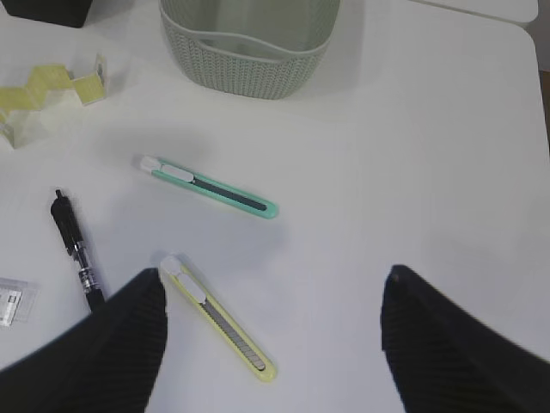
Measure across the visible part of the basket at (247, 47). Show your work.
Real span ≈ 13.5 cm
Opposite edges: (172, 49), (325, 49)
Apparent span = 325 - 172 = 153 px
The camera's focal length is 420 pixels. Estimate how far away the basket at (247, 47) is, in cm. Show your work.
Depth = focal length · real span / apparent span = 420 · 13.5 / 153 = 37.1 cm
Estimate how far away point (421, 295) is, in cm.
9.8
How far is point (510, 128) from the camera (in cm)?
45.9
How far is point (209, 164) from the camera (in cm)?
39.5
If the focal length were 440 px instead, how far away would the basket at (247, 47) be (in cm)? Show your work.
Depth = focal length · real span / apparent span = 440 · 13.5 / 153 = 38.8 cm
